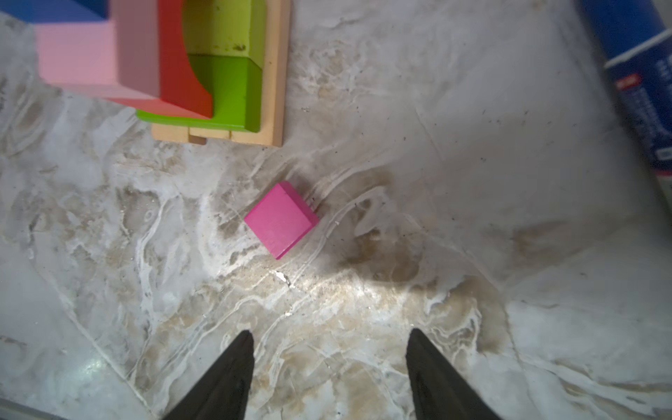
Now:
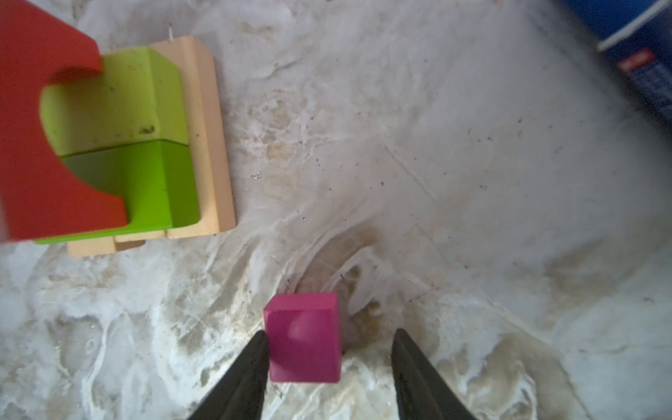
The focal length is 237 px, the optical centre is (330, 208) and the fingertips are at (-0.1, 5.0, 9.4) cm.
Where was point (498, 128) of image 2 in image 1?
[507, 114]
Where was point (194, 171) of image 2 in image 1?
[262, 91]
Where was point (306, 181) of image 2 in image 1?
[345, 123]
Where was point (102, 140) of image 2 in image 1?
[202, 48]
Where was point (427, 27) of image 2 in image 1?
[472, 16]
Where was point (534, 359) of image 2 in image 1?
[485, 299]
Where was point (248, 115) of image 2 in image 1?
[309, 57]
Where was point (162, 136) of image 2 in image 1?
[249, 55]
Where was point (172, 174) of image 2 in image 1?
[250, 87]
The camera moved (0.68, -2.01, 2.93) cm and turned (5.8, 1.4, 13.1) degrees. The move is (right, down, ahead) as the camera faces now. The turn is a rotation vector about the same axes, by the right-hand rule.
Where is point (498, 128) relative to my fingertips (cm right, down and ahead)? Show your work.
In image 1: (507, 114)
Lens distortion: small
With the camera's turn undone = (507, 114) rotated by (-5.8, -1.4, -13.1) degrees = (470, 108)
Shift in x = 470 - 498 = -28 px
Pixels from centre = 470 - 330 = 140 px
Depth = (focal length * move right - pixels from centre * move ahead) / shift = (237 * 0.68 - 140 * 2.93) / (-28) = (161.16 - 410.2) / (-28) = -249.04 / (-28) = 8.9 cm
Right of the camera ~ 6.3 cm
Down from the camera ~ -2.8 cm
From the fingertips = (right, down, depth) - fingertips = (6.3, -2.8, 8.9) - (-0.1, 5.0, 9.4) = (6.4, -7.8, -0.5) cm
Between the fingers? no
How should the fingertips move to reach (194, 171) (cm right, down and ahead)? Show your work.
In image 1: (262, 91)
Lens distortion: small
With the camera's turn undone = (262, 91) rotated by (-5.8, -1.4, -13.1) degrees = (237, 137)
Shift in x = 237 - 194 = 43 px
Pixels from centre = 237 - 330 = -93 px
Depth = (focal length * move right - pixels from centre * move ahead) / shift = (237 * 0.68 - (-93) * 2.93) / 43 = (161.16 - (-272.49)) / 43 = 433.65 / 43 = 10.1 cm
Right of the camera = (x - centre x) * depth / focal length = (194 - 330) * 10.1 / 237 = -5.8 cm
Down from the camera = (y - centre y) * depth / focal length = (171 - 208) * 10.1 / 237 = -1.6 cm
From the fingertips = (right, down, depth) - fingertips = (-5.8, -1.6, 10.1) - (-0.1, 5.0, 9.4) = (-5.7, -6.6, 0.7) cm
Between the fingers? no
